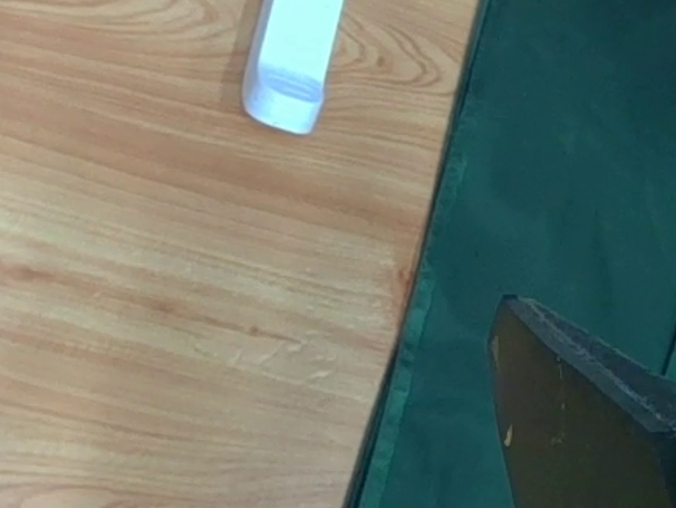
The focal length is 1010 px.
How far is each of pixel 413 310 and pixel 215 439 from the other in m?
0.098

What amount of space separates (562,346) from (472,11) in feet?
1.155

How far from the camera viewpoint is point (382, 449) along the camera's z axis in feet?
1.367

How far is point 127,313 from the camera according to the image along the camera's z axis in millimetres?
393

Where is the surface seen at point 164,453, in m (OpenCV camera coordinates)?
(-0.068, 0.077, 0.393)

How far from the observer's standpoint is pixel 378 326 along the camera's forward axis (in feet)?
1.395

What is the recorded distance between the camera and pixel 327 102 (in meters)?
0.428

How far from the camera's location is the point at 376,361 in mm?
423

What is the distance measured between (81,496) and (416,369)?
145mm

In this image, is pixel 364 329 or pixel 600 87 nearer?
pixel 364 329

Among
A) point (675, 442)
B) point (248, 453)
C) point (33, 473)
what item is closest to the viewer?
point (675, 442)

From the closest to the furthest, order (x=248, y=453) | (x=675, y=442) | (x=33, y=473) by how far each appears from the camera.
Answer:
1. (x=675, y=442)
2. (x=33, y=473)
3. (x=248, y=453)

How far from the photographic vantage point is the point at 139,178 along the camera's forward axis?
400mm

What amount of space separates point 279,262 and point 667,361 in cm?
18.2

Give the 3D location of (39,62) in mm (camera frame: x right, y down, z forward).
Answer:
(-120, -77, 391)

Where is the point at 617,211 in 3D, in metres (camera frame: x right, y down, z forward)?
(0.124, -0.020, 0.465)

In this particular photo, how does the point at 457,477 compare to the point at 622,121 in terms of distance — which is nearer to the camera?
the point at 457,477

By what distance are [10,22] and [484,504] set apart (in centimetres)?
27.7

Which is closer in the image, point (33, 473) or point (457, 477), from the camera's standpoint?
point (33, 473)

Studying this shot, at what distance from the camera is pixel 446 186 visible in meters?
0.437

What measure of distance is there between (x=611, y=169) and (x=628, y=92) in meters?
0.038

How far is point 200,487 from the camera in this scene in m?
0.395

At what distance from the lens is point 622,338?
459mm
